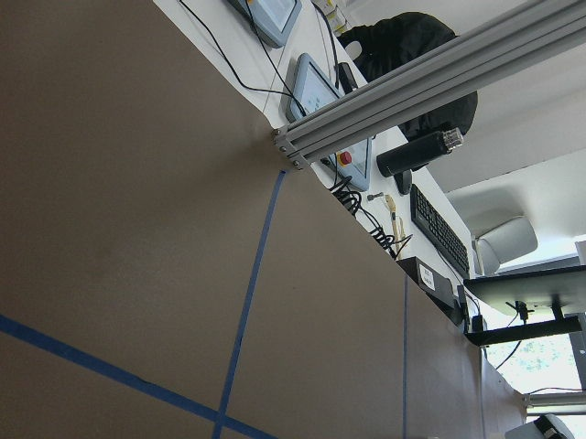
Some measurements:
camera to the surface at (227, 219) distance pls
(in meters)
0.507m
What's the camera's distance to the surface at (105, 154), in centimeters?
40.2cm
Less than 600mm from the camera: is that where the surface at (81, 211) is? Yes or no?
Yes
